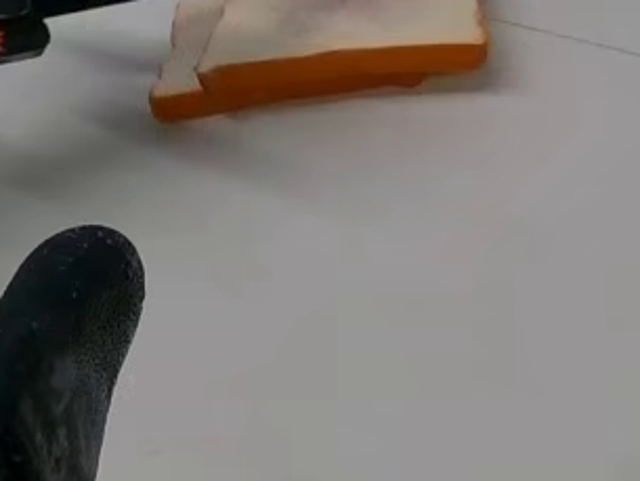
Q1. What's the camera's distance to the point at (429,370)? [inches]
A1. I'd estimate 8.6 inches.

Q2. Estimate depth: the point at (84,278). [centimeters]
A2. The depth is 9.1 centimeters.

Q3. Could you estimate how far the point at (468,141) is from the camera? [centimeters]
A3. It's about 29.2 centimeters away.

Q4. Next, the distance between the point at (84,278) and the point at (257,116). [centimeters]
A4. 24.3 centimeters or so.

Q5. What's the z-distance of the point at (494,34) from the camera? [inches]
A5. I'd say 13.3 inches.

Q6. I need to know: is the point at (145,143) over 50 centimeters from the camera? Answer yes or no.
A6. no

